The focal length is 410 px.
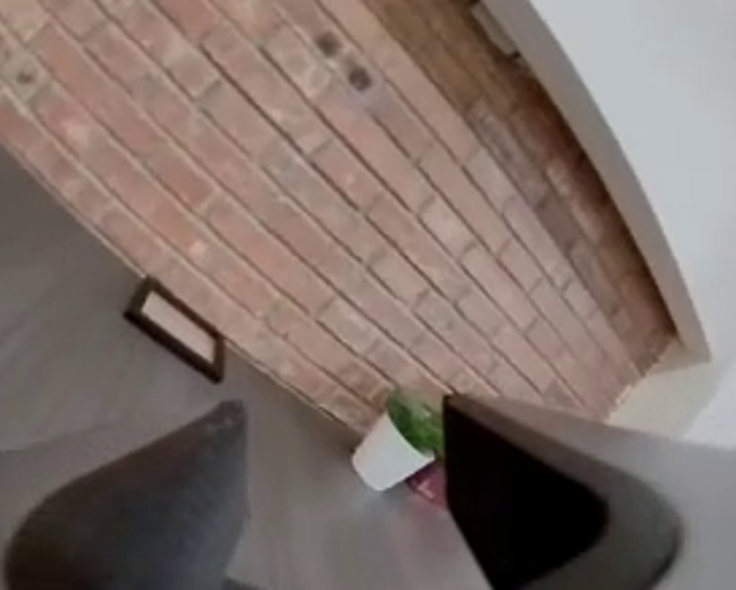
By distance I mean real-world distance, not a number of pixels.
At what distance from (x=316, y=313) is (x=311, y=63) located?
0.39 meters

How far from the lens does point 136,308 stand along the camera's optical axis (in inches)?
18.08

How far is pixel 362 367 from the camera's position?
72.9 cm

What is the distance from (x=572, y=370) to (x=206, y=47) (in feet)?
3.21

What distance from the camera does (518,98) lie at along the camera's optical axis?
24.93 inches

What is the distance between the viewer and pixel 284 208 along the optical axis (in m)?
0.59

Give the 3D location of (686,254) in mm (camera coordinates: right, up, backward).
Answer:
(632, 54, -706)

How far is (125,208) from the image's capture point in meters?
0.52

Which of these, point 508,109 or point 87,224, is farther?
point 508,109

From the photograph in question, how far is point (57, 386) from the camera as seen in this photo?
0.29 metres

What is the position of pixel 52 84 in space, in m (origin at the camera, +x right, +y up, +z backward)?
(-0.444, 0.278, -0.420)

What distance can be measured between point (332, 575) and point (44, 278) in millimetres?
433

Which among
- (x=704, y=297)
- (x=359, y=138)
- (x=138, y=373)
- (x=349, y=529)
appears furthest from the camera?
(x=704, y=297)

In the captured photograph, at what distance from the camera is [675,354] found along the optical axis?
0.98 metres

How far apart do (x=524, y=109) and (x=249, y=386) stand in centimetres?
64.5

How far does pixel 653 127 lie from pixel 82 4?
36.10 inches

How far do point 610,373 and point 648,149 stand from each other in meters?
0.59

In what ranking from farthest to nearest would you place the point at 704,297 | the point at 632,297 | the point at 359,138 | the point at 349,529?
the point at 632,297 > the point at 704,297 > the point at 359,138 > the point at 349,529

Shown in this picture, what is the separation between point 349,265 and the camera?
651 mm

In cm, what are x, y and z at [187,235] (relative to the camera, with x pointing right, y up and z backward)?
(-26.6, 8.1, -55.8)

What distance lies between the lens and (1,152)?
408 millimetres
